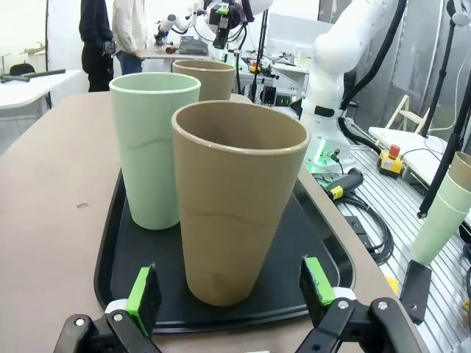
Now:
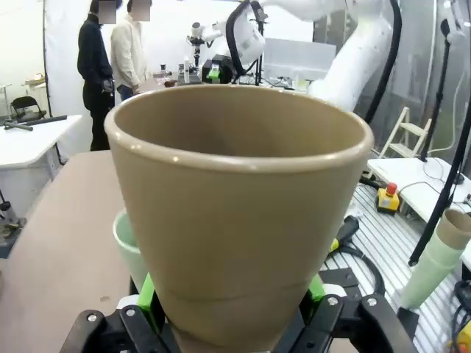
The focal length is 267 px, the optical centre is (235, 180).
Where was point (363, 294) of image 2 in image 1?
[372, 244]
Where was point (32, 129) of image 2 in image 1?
[28, 80]
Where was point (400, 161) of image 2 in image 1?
[402, 133]
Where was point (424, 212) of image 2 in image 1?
[427, 176]
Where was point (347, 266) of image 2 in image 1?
[352, 215]
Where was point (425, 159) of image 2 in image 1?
[426, 136]
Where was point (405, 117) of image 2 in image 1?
[405, 105]
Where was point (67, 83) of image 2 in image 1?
[66, 47]
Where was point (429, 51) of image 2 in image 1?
[432, 43]
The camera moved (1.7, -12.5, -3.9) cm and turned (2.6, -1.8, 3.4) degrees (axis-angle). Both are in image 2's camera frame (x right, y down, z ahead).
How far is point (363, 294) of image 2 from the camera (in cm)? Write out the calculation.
Same point in image 1: (372, 244)
Lens distortion: too large to triangulate
Depth by eye: about 53.8 cm
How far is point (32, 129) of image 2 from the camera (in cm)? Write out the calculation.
Same point in image 1: (28, 80)
Lens distortion: too large to triangulate
Depth by eye: about 104.3 cm
